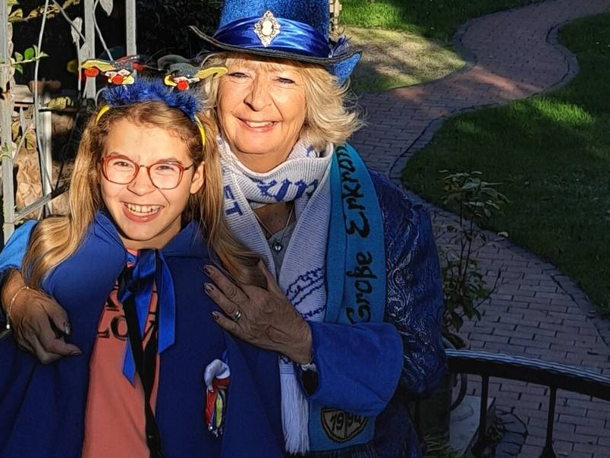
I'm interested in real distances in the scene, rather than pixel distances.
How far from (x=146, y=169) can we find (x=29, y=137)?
4.49 feet

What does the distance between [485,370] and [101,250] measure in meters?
1.28

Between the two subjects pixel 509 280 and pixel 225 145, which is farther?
pixel 509 280

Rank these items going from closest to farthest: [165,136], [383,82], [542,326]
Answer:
[165,136] < [542,326] < [383,82]

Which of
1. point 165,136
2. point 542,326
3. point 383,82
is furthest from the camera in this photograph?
point 383,82

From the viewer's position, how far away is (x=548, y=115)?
1088 centimetres

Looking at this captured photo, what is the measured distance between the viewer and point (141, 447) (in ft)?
7.97

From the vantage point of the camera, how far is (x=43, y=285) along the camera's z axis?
2384 mm

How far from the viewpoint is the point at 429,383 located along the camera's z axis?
8.27 ft

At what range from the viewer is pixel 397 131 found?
10407 millimetres

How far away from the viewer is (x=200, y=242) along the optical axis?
96.4 inches

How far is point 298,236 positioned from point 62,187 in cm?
84

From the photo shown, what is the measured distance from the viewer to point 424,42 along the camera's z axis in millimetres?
13723

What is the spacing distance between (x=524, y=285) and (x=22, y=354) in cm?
543

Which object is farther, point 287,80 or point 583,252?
point 583,252

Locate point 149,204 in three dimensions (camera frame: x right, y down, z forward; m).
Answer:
(-0.30, -0.05, 2.37)

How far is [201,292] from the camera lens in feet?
7.96

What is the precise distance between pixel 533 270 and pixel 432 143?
245cm

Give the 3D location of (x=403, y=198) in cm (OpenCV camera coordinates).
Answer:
(21, -7, 266)

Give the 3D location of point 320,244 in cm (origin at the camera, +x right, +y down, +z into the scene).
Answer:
(3, 3, 253)

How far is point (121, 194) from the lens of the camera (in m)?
2.37

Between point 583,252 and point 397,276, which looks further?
point 583,252

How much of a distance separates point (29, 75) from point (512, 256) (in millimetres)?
3505
